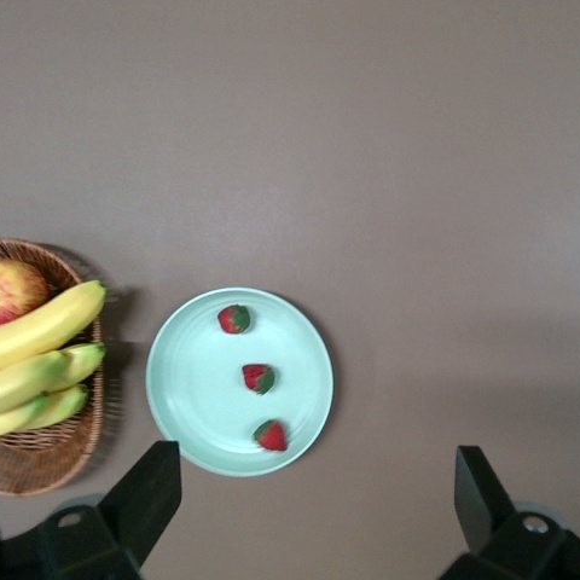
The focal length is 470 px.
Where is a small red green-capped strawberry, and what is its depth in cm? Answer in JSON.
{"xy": [270, 435], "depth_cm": 48.8}
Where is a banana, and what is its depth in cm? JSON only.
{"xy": [45, 329], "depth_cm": 44.3}
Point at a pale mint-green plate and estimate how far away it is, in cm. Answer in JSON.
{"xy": [206, 410], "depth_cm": 51.3}
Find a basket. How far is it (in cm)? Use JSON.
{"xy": [34, 462], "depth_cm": 52.3}
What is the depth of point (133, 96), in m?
0.503
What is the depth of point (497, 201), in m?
0.479
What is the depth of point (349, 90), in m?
0.484
